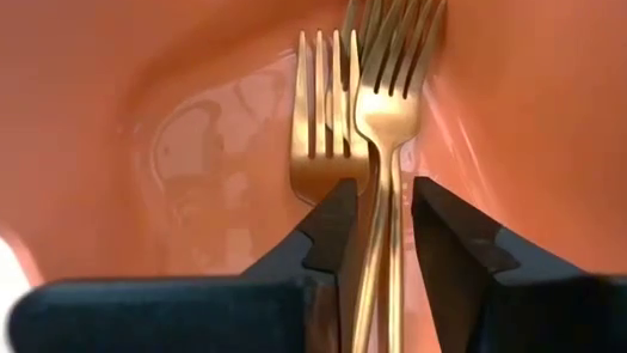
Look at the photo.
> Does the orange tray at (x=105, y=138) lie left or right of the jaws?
Left
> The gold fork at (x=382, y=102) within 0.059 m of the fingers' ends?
Yep
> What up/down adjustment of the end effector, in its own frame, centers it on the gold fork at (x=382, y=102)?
0.021 m up
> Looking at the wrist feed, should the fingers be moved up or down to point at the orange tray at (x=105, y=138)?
Up
